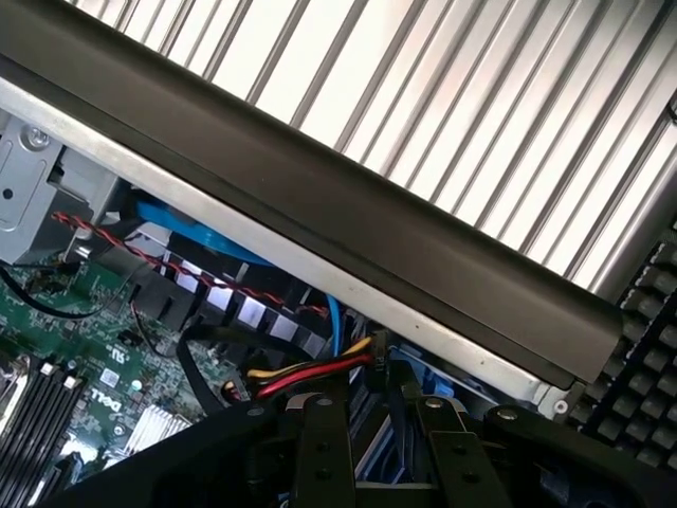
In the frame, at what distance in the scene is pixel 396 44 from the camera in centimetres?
31.9

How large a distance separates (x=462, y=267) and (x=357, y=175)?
0.052 m

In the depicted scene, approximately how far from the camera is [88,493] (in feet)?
0.232

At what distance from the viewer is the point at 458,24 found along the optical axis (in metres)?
0.316

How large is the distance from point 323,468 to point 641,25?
38.8 cm

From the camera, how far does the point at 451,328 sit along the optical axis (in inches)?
6.10

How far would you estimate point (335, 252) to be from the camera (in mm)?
155

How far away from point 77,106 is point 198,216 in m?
0.063

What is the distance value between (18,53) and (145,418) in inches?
10.19

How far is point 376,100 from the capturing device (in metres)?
0.323

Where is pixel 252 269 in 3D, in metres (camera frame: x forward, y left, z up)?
(0.224, 0.046, -0.006)

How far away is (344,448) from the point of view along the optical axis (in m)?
0.085

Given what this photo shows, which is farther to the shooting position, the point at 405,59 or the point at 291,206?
the point at 405,59

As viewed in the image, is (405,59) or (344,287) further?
(405,59)

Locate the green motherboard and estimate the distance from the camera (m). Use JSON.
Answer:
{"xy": [85, 318], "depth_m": 0.312}

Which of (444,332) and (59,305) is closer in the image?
(444,332)

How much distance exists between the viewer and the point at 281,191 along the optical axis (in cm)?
15.4

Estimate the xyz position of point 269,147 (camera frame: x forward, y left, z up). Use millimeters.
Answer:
(154, 26, 41)

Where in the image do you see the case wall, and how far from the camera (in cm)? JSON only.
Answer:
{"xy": [317, 201], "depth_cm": 15.3}
